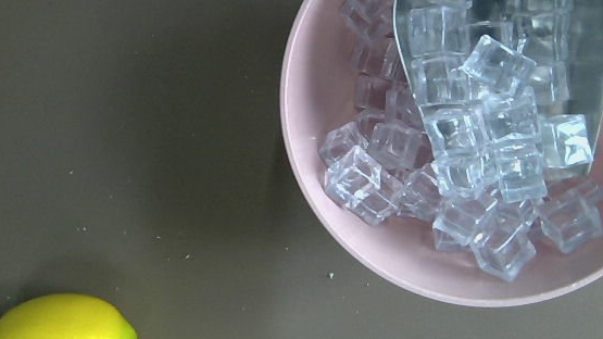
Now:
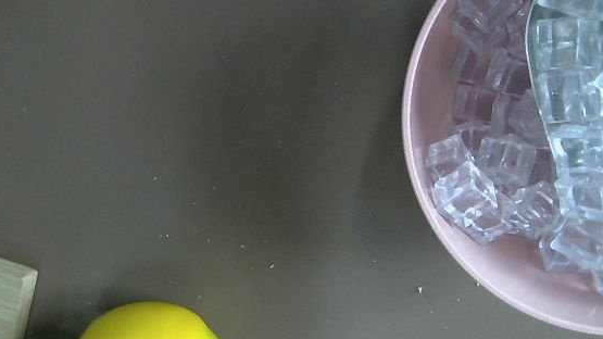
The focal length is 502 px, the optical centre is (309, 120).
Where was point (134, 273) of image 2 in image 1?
[51, 266]
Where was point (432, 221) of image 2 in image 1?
[313, 204]
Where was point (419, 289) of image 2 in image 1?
[331, 275]
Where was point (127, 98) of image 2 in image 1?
[41, 93]
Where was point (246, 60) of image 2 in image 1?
[157, 54]
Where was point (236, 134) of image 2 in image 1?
[149, 127]
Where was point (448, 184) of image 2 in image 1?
[339, 168]
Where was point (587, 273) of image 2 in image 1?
[470, 251]
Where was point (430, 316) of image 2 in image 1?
[342, 301]
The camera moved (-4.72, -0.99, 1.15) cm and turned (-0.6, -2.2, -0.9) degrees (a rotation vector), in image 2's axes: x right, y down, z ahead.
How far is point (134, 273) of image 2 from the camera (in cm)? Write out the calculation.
Same point in image 1: (51, 266)
Lens distortion: small
With the camera's turn undone = (51, 266) rotated by (0.6, 2.2, 0.9) degrees = (73, 254)
Disparity in x = 73 − 134 = -61 px
Pixels from centre = 73 − 309 = -236 px
Depth = (focal length × move right − pixels from centre × move ahead) ÷ disparity = (502 × (-4.72) − (-236) × 1.15) ÷ (-61) = (-2369.44 − (-271.4)) ÷ (-61) = -2098.04 ÷ (-61) = 34.4 cm
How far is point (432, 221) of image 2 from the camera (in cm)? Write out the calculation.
Same point in image 1: (313, 204)
Lens distortion: small
With the camera's turn undone = (313, 204) rotated by (0.6, 2.2, 0.9) degrees = (331, 199)
Disparity in x = 331 − 432 = -101 px
Pixels from centre = 331 − 309 = 22 px
Depth = (focal length × move right − pixels from centre × move ahead) ÷ disparity = (502 × (-4.72) − 22 × 1.15) ÷ (-101) = (-2369.44 − 25.3) ÷ (-101) = -2394.74 ÷ (-101) = 23.7 cm
